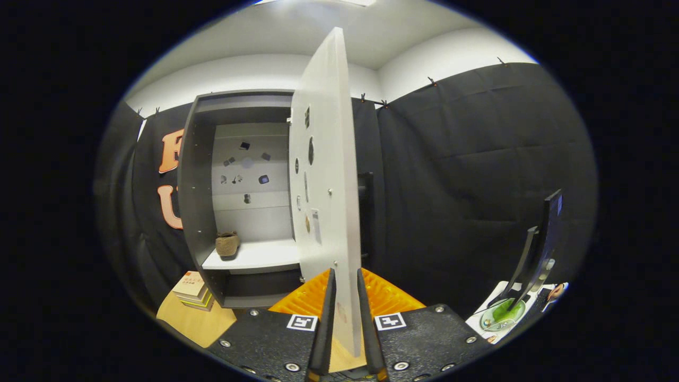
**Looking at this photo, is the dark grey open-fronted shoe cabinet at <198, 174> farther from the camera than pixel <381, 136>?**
no

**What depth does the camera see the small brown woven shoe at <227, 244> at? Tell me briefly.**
0.409 m.

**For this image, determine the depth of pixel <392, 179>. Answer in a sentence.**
The depth is 1.003 m.

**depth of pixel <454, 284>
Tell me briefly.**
About 0.673 m from the camera.

